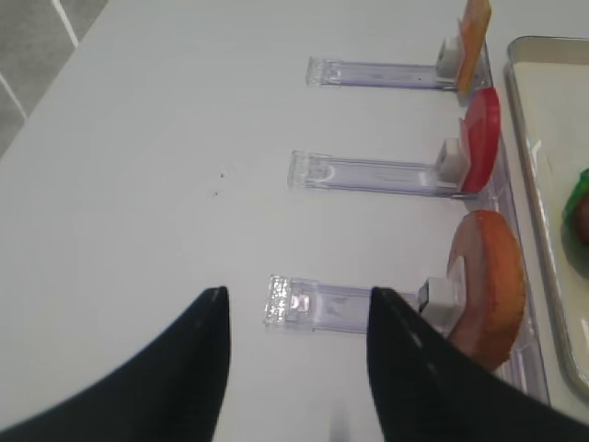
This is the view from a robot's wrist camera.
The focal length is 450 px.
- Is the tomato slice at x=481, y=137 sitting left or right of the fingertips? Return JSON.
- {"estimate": "right"}
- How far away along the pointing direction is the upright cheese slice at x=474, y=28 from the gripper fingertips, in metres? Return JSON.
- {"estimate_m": 0.329}
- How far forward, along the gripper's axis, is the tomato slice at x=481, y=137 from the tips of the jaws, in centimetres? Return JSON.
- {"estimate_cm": 22.7}
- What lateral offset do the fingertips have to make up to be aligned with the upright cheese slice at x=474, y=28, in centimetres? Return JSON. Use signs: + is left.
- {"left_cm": -16.2}
